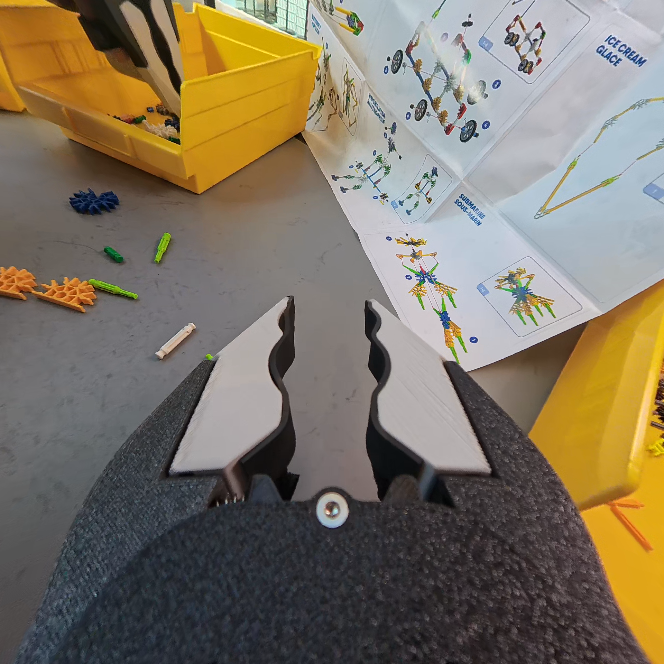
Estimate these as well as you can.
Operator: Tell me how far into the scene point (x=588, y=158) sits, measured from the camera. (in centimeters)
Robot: About 23.2cm from the camera.
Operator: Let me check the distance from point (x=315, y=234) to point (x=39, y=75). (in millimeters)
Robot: They're about 336mm apart.
